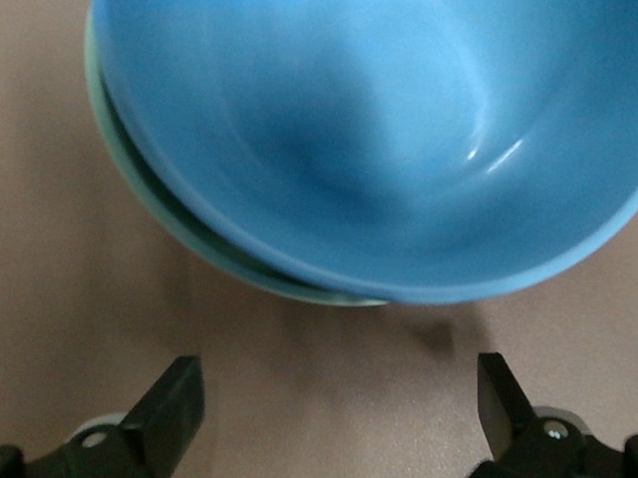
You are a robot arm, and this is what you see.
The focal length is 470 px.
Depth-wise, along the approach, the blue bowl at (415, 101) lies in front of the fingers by 1.1 in.
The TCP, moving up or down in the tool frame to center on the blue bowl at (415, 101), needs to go 3.6 in up.
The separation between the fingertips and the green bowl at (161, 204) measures 3.2 in.
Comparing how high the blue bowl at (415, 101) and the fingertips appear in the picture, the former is higher.
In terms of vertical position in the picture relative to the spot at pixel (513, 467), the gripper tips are further up.
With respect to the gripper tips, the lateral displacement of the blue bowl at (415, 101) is 1.1 in to the right.
